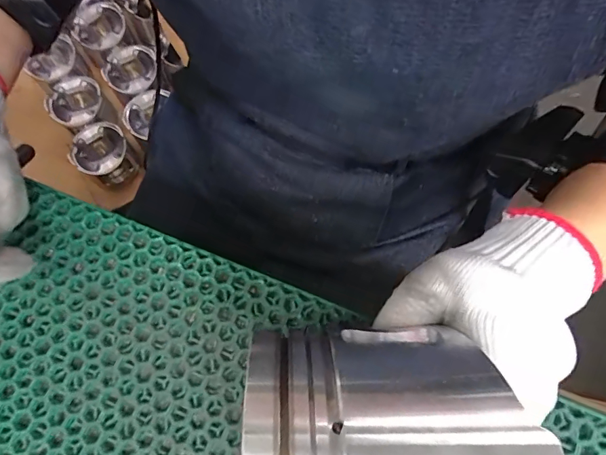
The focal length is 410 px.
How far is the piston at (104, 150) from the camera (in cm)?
83.8
